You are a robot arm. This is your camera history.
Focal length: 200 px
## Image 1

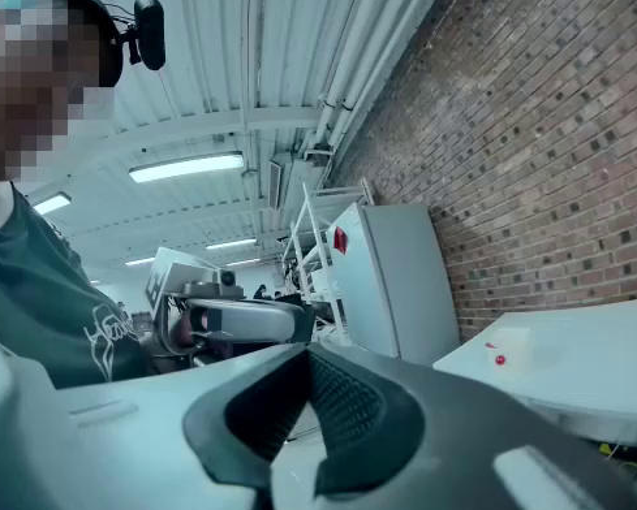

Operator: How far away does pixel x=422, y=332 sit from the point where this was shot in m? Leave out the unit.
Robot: 1.00
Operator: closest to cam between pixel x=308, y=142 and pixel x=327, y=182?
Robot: pixel x=308, y=142
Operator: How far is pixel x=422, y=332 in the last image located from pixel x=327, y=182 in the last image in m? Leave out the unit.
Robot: 2.38
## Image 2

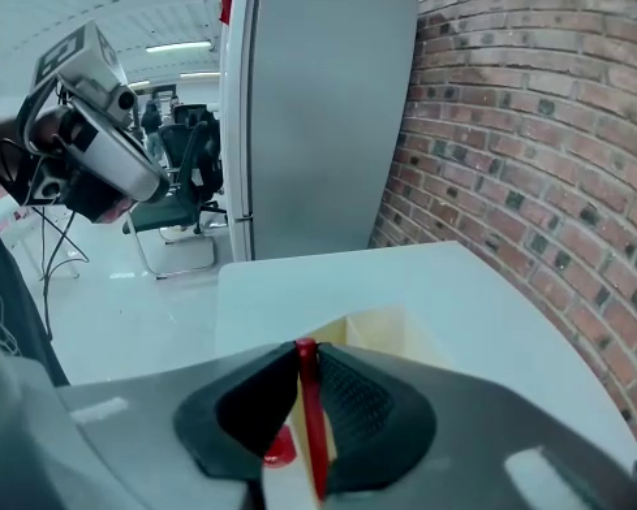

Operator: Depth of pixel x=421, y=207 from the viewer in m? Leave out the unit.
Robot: 0.63
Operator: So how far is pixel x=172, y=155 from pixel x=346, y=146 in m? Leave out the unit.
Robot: 1.34
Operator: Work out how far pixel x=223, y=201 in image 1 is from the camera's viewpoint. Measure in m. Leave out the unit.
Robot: 3.21
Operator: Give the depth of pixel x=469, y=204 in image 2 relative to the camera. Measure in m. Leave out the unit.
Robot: 0.47
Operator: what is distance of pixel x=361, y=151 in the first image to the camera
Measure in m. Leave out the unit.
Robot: 1.88
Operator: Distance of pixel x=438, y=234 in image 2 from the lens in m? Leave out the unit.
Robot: 0.58
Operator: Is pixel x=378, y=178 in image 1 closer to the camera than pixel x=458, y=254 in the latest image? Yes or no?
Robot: No
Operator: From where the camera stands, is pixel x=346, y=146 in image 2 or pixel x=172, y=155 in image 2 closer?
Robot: pixel x=346, y=146 in image 2
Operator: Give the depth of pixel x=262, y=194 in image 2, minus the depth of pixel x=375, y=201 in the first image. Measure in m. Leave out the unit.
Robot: -1.30
